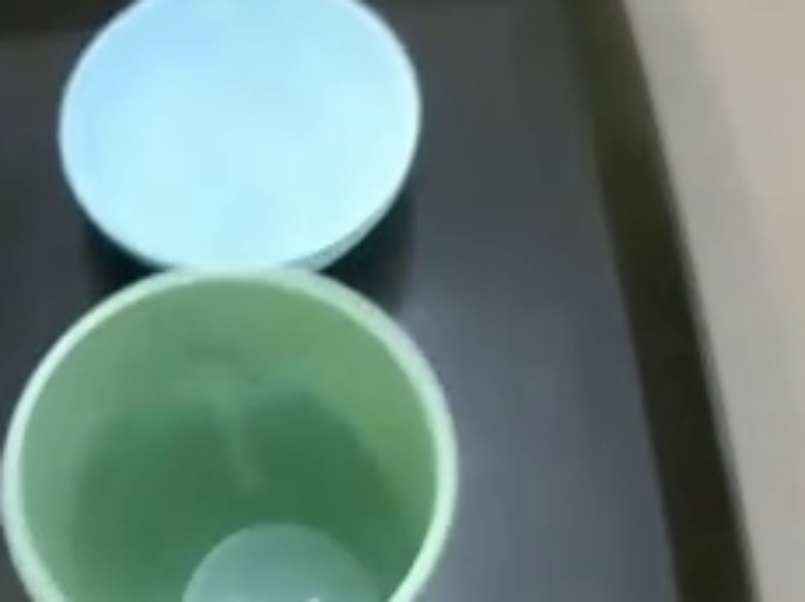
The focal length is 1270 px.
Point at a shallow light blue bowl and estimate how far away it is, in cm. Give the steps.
Pixel: (239, 124)
Endpoints: (57, 117), (421, 117)
Apparent size = 421 - 57 = 364 px
True size ~ 11.6 cm
Depth = focal length * true size / apparent size = 1270 * 11.6 / 364 = 40.5 cm
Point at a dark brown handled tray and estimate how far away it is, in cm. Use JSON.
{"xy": [659, 397], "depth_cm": 40.1}
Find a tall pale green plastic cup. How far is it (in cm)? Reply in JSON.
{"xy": [232, 495], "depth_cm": 36.7}
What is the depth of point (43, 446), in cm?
25.6
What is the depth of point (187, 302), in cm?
26.2
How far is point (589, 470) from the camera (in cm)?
40.1
